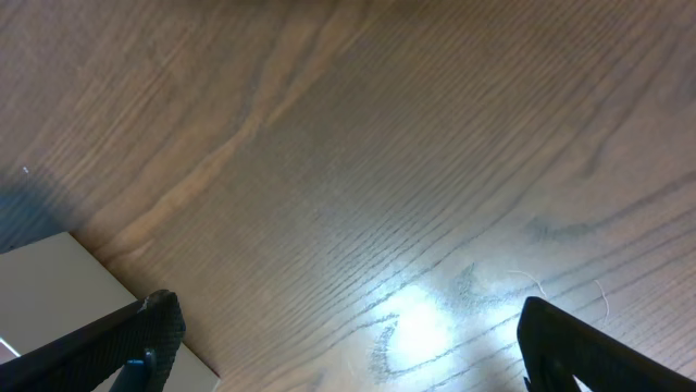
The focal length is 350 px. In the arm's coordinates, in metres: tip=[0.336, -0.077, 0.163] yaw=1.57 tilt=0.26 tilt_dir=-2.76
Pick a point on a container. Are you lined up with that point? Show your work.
Container: at (44, 294)
Going straight down, the gripper lands at: (370, 198)
Offset right in the picture ~ -0.234 m
Offset up in the picture ~ -0.066 m
Picture right, in the arm's axes = (cos(yaw), sin(yaw)) = (cos(1.57), sin(1.57)) = (0.001, 1.000)
Picture up, in the arm's axes = (-sin(yaw), cos(yaw)) = (-1.000, 0.001)
Move = offset right * picture right + offset up * picture up = -0.234 * (0.001, 1.000) + (-0.066) * (-1.000, 0.001) = (0.066, -0.234) m
Target = tip + move = (0.336, -0.077) + (0.066, -0.234) = (0.402, -0.311) m
Length of the move = sqrt(0.066**2 + (-0.234)**2) = 0.243 m
Lined up (within 0.02 m)? 0.243 >= 0.02, so no
